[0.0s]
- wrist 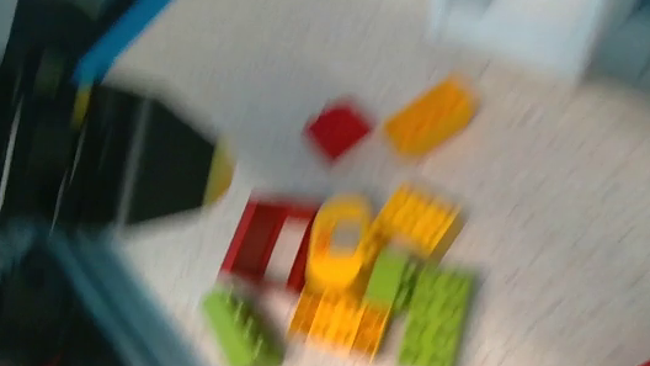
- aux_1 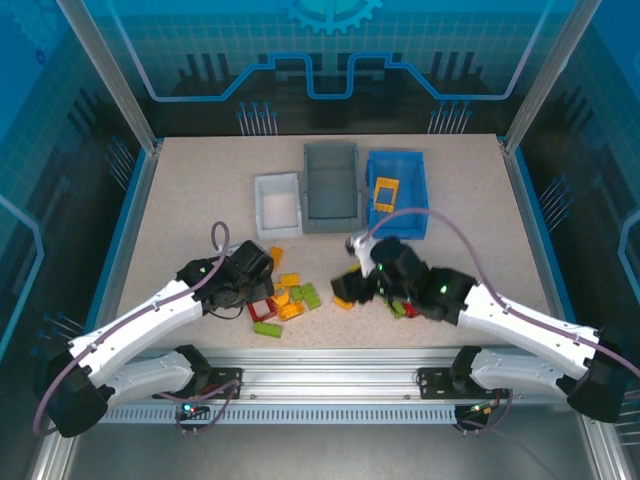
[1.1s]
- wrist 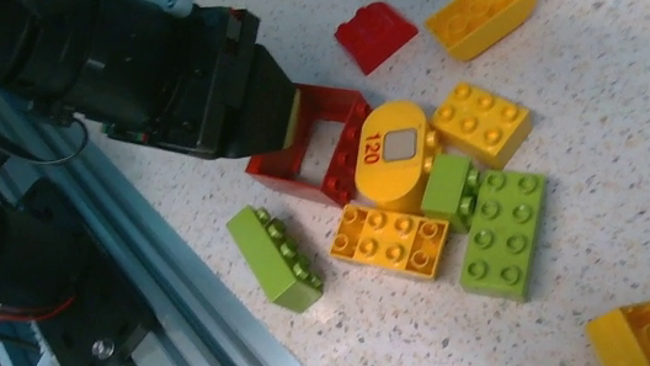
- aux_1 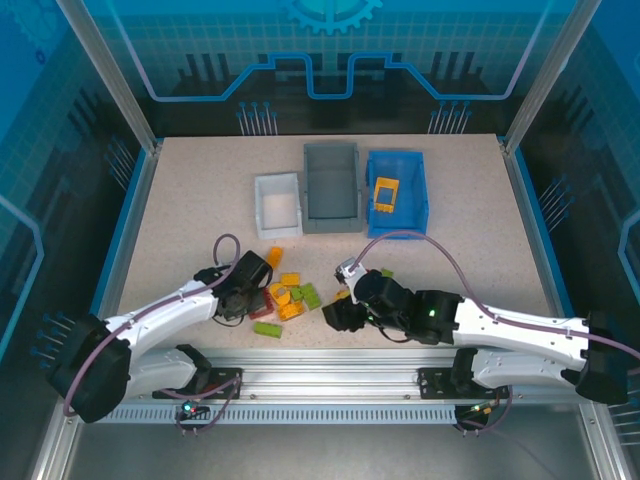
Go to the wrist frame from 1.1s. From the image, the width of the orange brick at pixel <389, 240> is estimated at 31 mm.
